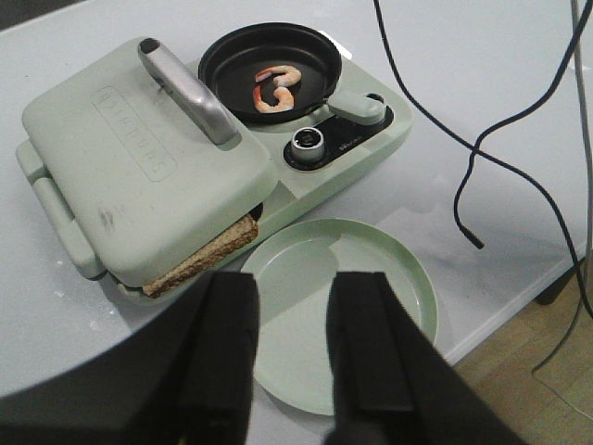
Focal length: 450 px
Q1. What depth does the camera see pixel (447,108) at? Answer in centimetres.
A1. Pixel (447,108) sits about 57.7 centimetres away.

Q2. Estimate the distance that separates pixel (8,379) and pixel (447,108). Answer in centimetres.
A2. About 55.2 centimetres.

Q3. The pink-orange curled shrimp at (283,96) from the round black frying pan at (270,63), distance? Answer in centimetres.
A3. Somewhere around 7.9 centimetres.

